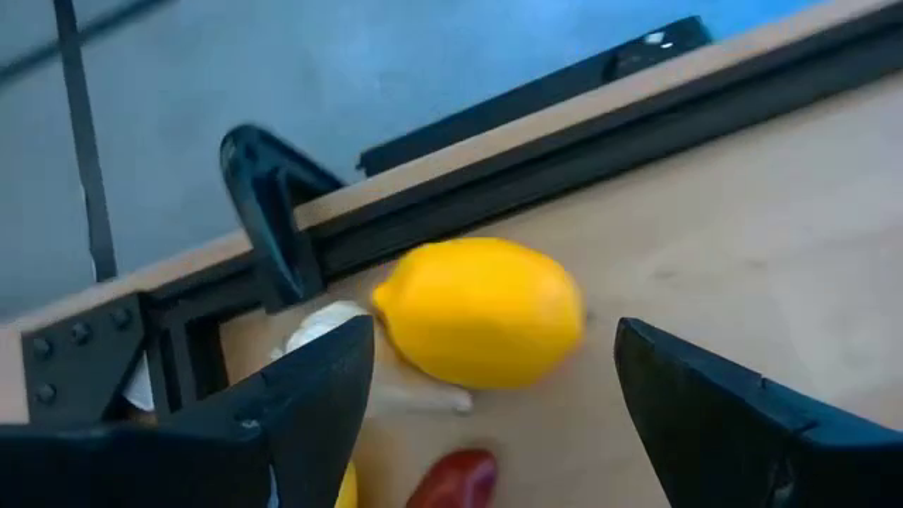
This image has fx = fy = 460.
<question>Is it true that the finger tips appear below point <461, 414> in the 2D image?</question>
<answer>No.</answer>
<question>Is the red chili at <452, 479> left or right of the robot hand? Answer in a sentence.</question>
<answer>From the hand's current position, the red chili at <452, 479> is to the left.</answer>
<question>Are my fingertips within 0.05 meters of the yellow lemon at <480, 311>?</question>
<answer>yes</answer>
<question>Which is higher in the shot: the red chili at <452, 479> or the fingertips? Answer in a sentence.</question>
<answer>In the shot, the fingertips appear higher than the red chili at <452, 479>.</answer>
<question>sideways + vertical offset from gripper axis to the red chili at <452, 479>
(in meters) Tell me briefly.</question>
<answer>You'd move 0.011 meters left and 0.072 meters down.</answer>
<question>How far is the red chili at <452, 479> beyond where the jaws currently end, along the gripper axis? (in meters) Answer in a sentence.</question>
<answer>Along the tool axis, the red chili at <452, 479> sits beyond the tool tip by 0.027 meters.</answer>
